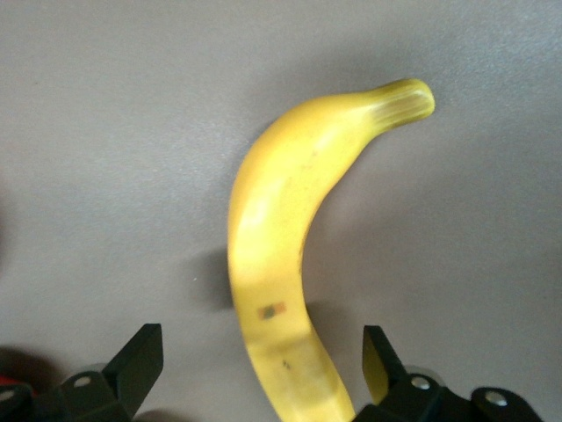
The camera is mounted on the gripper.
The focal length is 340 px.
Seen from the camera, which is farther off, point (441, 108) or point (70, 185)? point (70, 185)
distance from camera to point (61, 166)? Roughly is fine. approx. 18 centimeters
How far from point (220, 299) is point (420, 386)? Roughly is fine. approx. 12 centimeters
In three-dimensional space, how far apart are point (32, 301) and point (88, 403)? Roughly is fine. approx. 14 centimeters
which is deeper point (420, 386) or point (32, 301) point (32, 301)
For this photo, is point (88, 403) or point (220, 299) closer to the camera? point (88, 403)
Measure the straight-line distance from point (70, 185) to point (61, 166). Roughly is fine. approx. 1 centimeter
